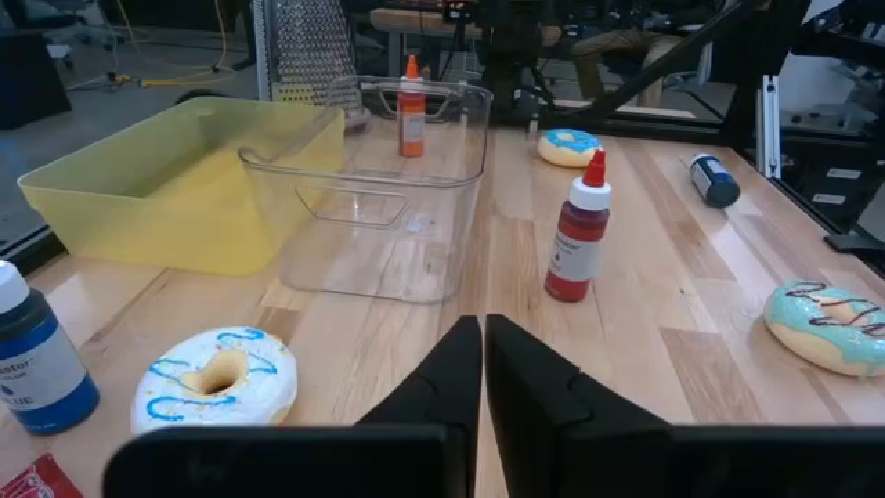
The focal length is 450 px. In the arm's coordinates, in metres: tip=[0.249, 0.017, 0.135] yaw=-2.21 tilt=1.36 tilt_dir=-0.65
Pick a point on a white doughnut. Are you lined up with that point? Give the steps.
White doughnut: pixel (215, 376)
Spot straight below the gripper: below the picture
Gap right in the picture ~ -0.139 m
Gap up in the picture ~ 0.098 m
Picture right, in the arm's axes = (cos(yaw), sin(yaw)) = (cos(-2.21), sin(-2.21)) = (-0.597, -0.803)
Picture up, in the arm's axes = (-sin(yaw), cos(yaw)) = (0.803, -0.597)
Move = gap right * picture right + gap up * picture up = -0.139 * (-0.597, -0.803) + 0.098 * (0.803, -0.597) = (0.162, 0.053) m
Goal = tip + move = (0.249, 0.017) + (0.162, 0.053) = (0.411, 0.070) m
Distance to move = sqrt(0.162**2 + 0.053**2) = 0.170 m
Lined up (within 0.02 m)? 0.170 >= 0.02, so no
